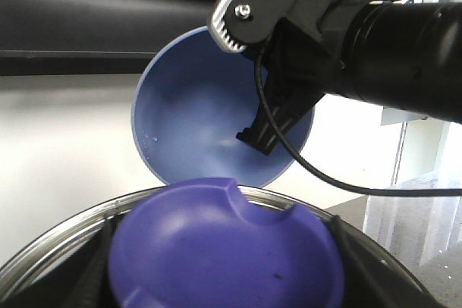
the light blue bowl seen at (x=197, y=97) forward offset from the fingertips along the tool axis - 22 centimetres.
the light blue bowl seen at (x=197, y=97) left-right offset relative to the gripper - Left 2 centimetres.
